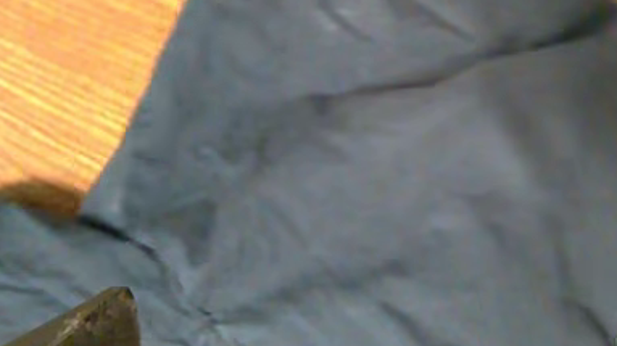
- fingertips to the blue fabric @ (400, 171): 18.5 cm.
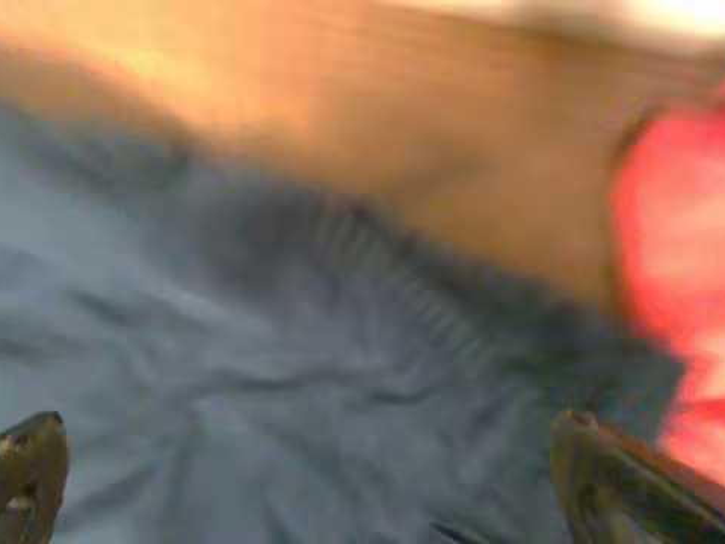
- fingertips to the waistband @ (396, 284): 9.1 cm.
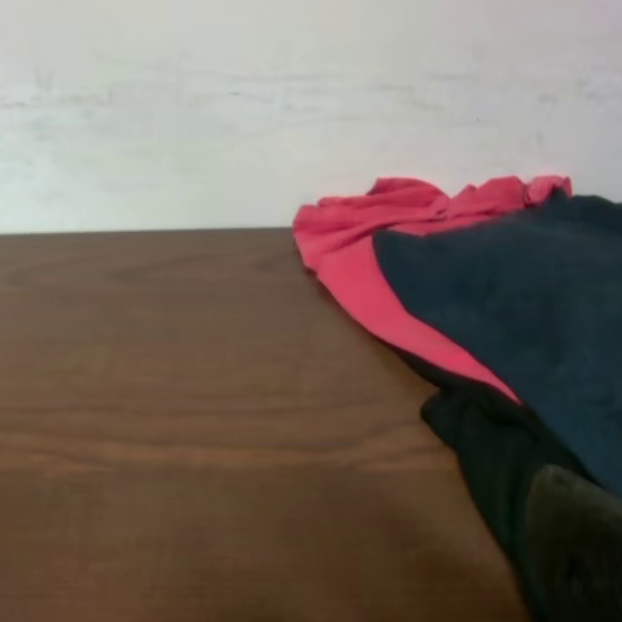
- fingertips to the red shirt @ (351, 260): 42.3 cm.
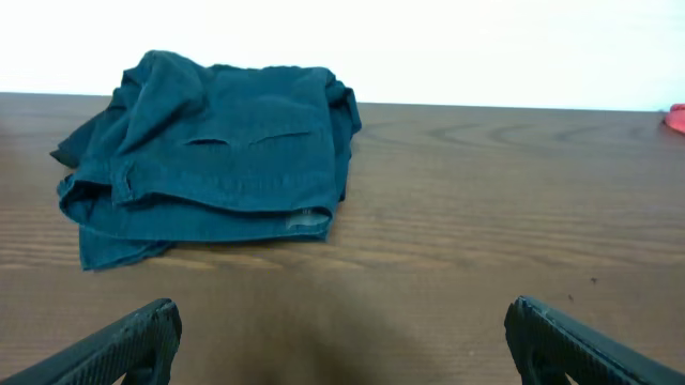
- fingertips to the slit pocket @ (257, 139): 25.9 cm.
